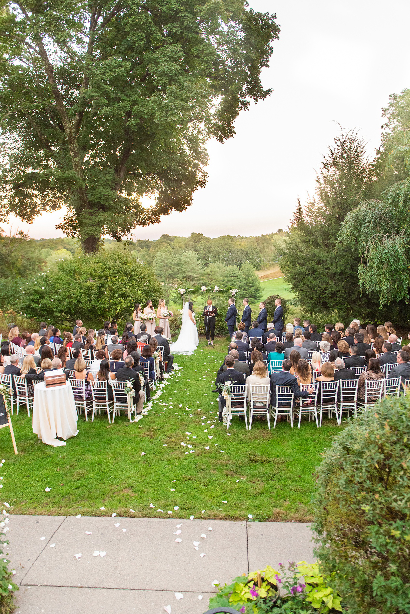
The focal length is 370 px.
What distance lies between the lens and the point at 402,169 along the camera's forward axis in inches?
612

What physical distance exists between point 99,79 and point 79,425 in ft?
53.6

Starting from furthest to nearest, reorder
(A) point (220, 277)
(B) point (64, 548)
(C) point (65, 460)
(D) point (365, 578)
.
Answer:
1. (A) point (220, 277)
2. (C) point (65, 460)
3. (B) point (64, 548)
4. (D) point (365, 578)

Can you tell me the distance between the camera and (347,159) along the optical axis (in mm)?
16891

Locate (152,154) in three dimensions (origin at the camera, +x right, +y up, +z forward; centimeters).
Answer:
(-323, 946, 2319)

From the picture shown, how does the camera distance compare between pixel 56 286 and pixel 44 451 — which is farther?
pixel 56 286

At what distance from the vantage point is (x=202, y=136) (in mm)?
26047

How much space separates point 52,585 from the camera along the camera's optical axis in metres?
4.20

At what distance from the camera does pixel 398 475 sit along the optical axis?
2.39m

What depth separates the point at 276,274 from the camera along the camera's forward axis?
136ft

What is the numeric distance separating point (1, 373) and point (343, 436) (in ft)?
28.7

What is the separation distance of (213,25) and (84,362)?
18101mm

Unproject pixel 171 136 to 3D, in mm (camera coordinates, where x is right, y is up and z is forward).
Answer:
(-1873, 9472, 20844)

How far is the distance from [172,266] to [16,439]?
3078 centimetres

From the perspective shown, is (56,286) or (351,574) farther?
(56,286)

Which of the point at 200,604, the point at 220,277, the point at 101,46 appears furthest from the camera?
the point at 220,277

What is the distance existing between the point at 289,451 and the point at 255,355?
2151mm

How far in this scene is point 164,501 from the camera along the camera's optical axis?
569cm

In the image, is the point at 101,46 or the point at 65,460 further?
the point at 101,46

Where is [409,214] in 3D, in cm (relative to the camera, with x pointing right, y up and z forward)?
(648, 293, 1188)

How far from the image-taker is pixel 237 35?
62.0ft

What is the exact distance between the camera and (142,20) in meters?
17.9

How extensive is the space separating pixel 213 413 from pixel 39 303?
35.3 ft
